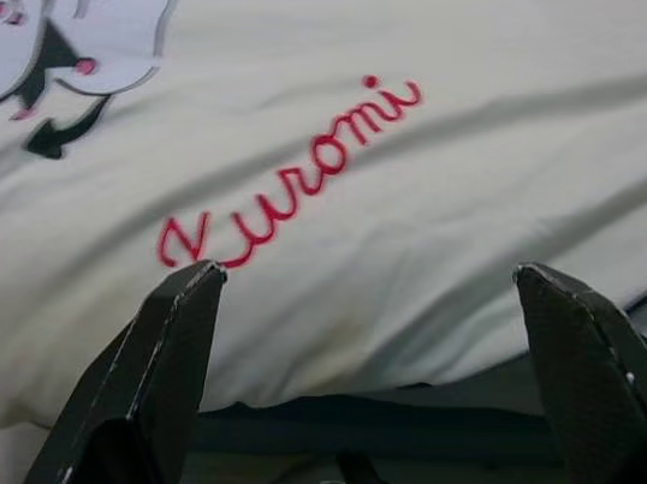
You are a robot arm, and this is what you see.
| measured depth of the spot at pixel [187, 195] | 246 millimeters |
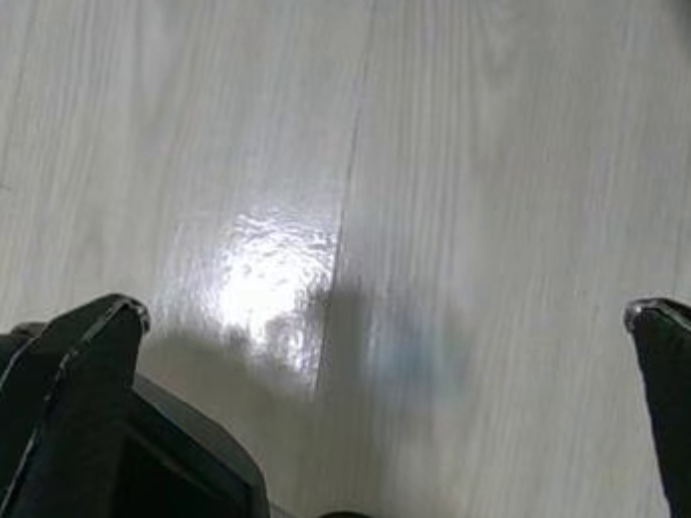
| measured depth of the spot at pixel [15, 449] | 74 millimeters |
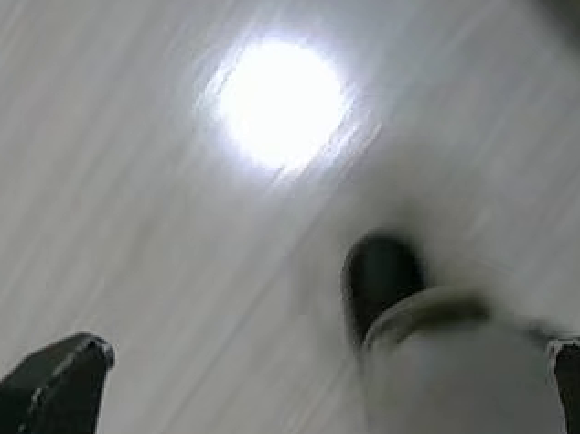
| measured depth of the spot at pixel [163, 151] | 645 millimeters |
